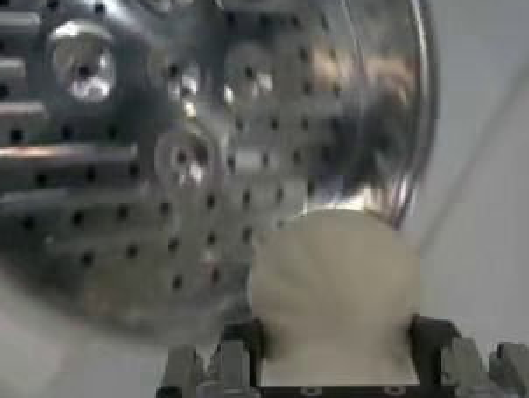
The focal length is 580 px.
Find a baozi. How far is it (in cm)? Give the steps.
Position in the image: (331, 288)
Endpoints: (249, 298), (421, 298)
Apparent span = 421 − 249 = 172 px
Real span ≈ 6.9 cm
Depth = focal length × real span ÷ apparent span = 580 × 6.9 ÷ 172 = 23.3 cm
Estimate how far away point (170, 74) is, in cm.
34.8
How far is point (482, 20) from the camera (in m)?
0.71
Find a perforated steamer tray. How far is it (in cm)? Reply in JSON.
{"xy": [125, 78], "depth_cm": 33.2}
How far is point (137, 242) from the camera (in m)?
0.34
